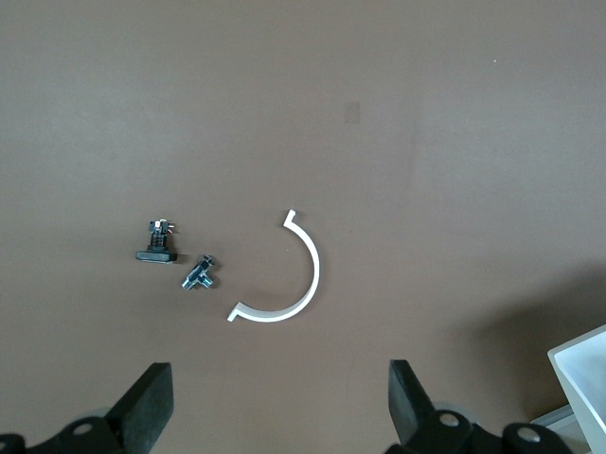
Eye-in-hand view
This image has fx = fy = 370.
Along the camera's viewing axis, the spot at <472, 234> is 21.7 inches out.
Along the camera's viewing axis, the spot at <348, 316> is 22.5 inches out.
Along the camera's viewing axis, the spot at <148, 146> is 21.4 inches out.
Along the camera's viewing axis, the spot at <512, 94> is 20.6 inches out.
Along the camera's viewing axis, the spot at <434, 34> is 20.3 inches out.
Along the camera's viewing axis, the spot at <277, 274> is 22.2 inches out.
